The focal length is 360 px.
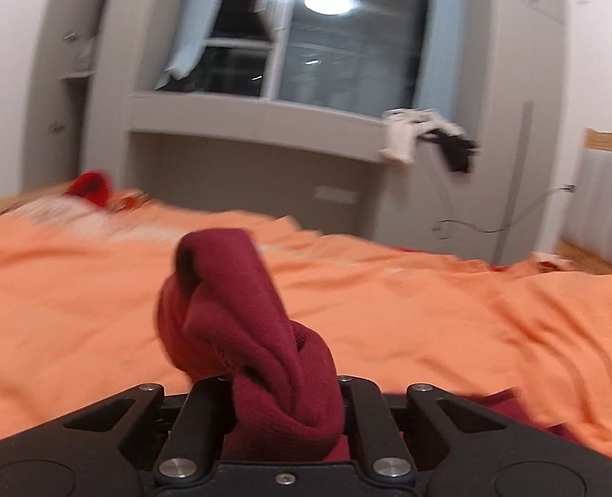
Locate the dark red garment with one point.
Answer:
(243, 324)

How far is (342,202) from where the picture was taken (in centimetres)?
242.6

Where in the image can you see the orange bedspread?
(452,320)

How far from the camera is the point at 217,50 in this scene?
2.327m

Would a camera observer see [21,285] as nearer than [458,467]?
No

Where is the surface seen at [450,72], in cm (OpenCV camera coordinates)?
(96.6, -118.2, 209.3)

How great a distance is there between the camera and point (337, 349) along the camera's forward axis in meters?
0.424

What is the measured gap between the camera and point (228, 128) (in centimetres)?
177.7

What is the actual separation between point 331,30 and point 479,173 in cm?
151.7

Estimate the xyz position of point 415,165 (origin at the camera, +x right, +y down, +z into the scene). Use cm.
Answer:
(56.7, -43.6, 181.0)

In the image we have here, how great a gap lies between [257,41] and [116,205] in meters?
1.699

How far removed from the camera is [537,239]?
6.205ft

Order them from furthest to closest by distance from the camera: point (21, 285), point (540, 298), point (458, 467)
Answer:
point (540, 298) > point (21, 285) > point (458, 467)

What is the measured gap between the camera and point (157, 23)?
172.0 cm

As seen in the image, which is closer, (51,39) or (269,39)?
(51,39)

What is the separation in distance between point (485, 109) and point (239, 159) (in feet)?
5.104

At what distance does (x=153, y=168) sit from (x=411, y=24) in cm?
218.3

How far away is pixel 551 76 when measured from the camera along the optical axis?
5.409ft

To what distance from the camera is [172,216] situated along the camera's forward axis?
121.9 cm
